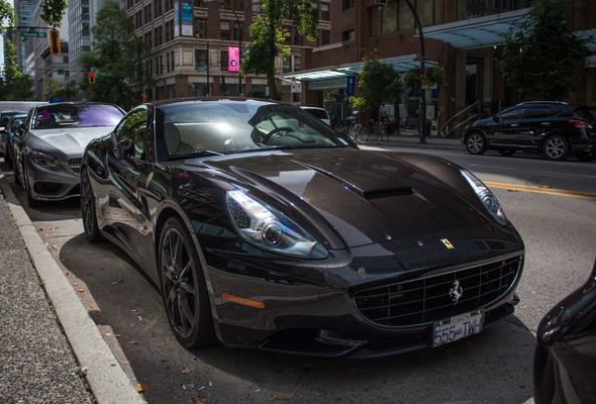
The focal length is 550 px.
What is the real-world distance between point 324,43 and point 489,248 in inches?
2786

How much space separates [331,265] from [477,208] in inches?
44.4

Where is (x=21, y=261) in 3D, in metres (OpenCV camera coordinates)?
(-2.42, 0.52, 4.79)

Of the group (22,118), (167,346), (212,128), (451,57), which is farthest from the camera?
(451,57)

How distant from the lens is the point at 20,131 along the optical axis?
1029 cm

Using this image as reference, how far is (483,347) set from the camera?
10.1ft

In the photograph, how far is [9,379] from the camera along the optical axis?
2717 mm

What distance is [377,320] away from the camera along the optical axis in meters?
2.52

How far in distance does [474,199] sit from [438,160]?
0.69 m

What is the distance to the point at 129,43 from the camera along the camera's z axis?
223 ft

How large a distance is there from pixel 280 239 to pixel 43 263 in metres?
2.92

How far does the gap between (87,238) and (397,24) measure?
3310 cm

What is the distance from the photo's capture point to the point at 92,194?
5426 millimetres

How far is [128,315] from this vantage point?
3.80 meters

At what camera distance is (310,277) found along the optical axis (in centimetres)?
248

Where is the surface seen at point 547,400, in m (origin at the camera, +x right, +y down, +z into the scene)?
(0.67, 0.53, 1.48)

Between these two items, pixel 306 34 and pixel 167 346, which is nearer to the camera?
pixel 167 346

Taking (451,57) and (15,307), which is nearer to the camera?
(15,307)

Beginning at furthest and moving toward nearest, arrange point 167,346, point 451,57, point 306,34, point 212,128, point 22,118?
point 306,34 → point 451,57 → point 22,118 → point 212,128 → point 167,346

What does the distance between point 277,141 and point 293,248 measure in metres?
1.67

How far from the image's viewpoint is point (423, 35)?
27.5m

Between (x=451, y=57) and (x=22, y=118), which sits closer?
(x=22, y=118)

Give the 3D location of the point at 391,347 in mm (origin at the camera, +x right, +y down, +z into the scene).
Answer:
(439, 686, 2585)
